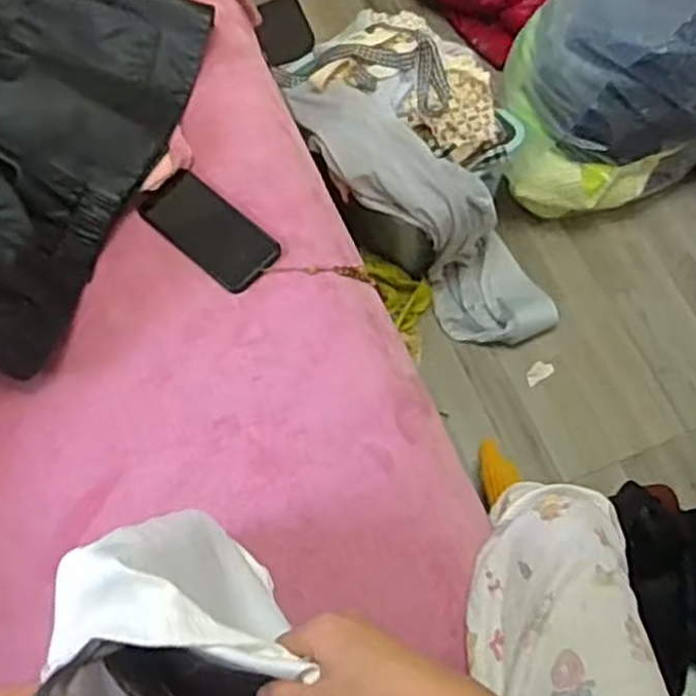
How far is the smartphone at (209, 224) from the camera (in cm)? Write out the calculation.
Edges: (159, 187), (263, 274)
Real size across the view ≈ 15.3 cm
Size in pixels = √((263 - 159)² + (274 - 187)²) = 136 px
Focal length ≈ 810 px
Distance = focal length × real size / size in pixels = 810 × 15.3 / 136 = 91.1 cm
